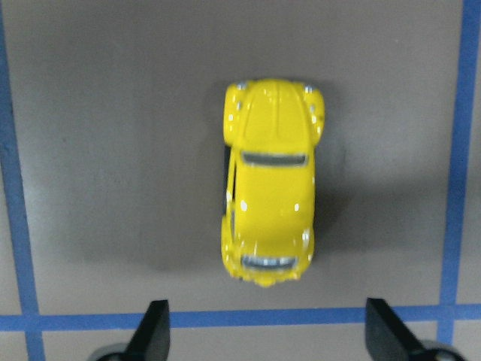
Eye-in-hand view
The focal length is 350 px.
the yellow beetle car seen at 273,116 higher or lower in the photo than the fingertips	higher
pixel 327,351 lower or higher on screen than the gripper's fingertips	lower
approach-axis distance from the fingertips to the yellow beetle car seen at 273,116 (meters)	0.007
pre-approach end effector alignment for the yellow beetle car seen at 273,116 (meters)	0.002 to the right / 0.087 up
